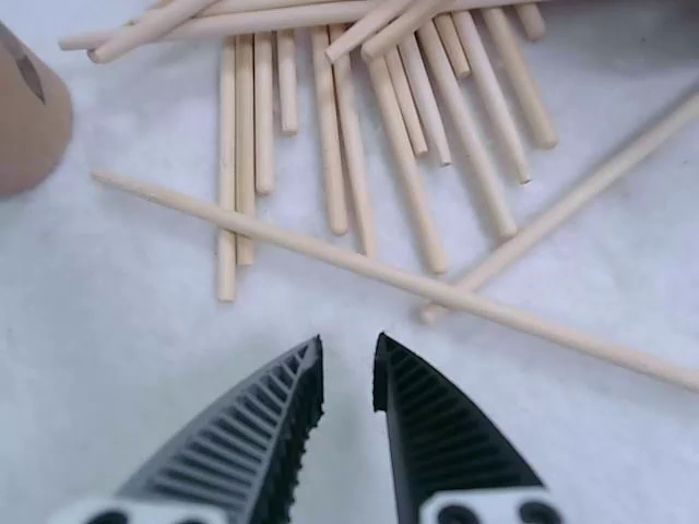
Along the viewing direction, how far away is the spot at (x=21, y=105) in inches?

Around 6.6 in.

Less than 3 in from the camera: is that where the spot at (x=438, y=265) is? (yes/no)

No.

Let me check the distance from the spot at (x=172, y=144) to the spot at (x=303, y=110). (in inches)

Around 2.1 in.

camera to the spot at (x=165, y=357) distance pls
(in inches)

Around 7.1 in.

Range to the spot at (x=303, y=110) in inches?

Around 7.6 in.

